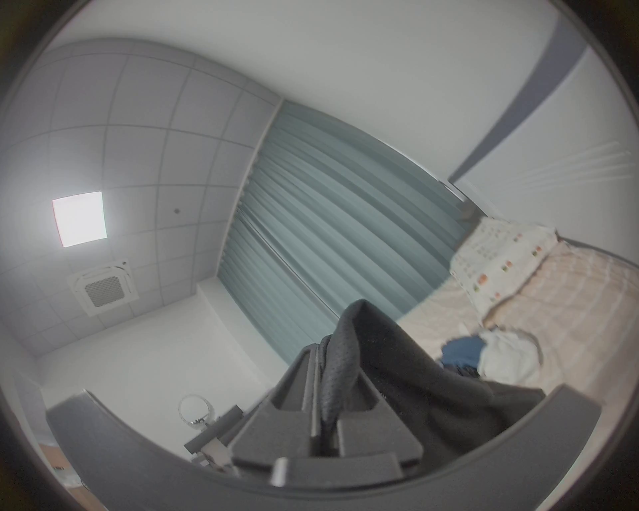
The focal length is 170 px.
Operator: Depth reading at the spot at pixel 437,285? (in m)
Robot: 1.35
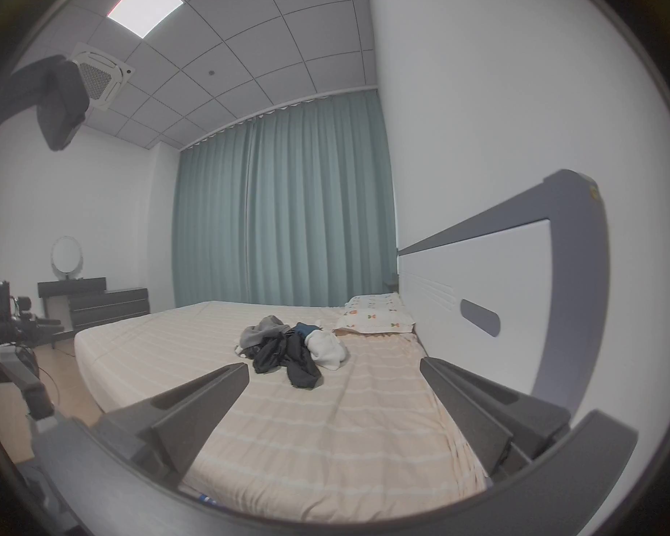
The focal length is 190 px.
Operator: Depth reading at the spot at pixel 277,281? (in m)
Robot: 2.08
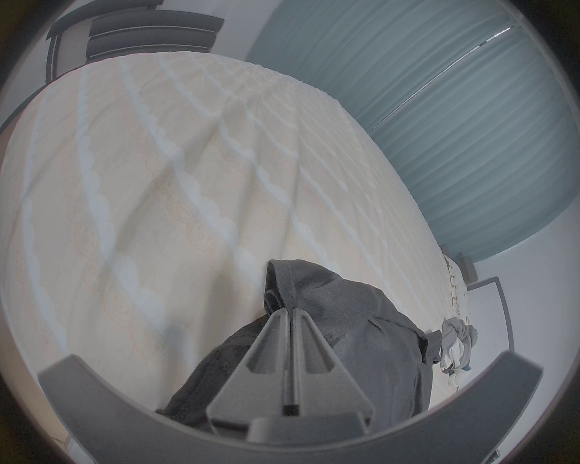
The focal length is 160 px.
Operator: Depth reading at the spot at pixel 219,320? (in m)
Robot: 0.09
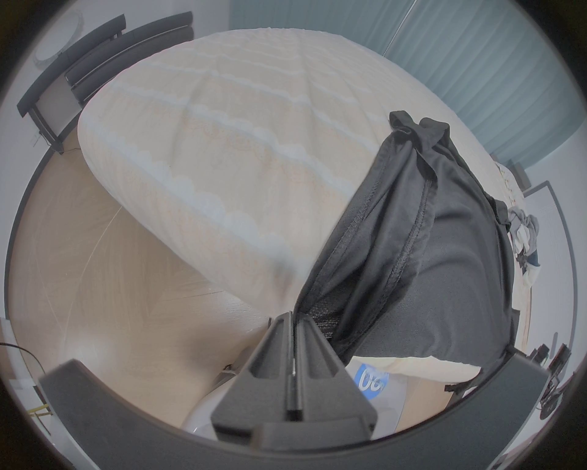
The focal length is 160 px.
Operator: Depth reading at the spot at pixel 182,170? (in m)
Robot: 0.10
